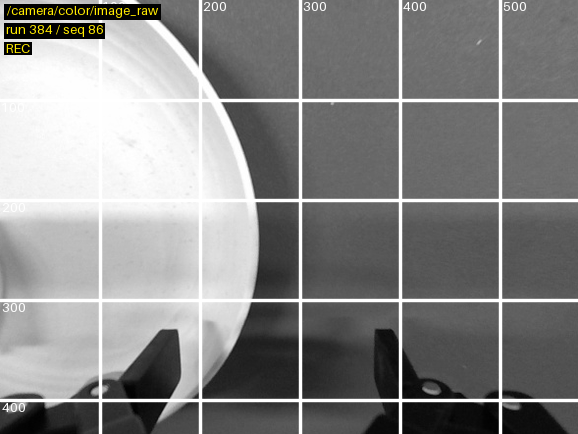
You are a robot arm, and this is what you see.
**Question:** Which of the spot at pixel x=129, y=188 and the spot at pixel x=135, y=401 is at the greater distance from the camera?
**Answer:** The spot at pixel x=129, y=188

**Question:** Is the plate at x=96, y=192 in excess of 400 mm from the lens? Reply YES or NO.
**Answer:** NO

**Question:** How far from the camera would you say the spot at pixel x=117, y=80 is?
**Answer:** 152 mm

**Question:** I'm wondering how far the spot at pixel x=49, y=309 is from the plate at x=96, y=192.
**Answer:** 64 mm

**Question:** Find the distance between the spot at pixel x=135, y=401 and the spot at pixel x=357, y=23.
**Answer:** 155 mm

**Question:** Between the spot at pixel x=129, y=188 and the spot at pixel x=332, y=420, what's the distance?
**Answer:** 148 mm

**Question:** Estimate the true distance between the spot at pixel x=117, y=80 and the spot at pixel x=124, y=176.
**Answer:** 39 mm

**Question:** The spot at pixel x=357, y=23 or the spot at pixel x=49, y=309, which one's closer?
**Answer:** The spot at pixel x=357, y=23

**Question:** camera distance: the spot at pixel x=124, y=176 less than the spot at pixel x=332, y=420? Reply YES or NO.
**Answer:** YES

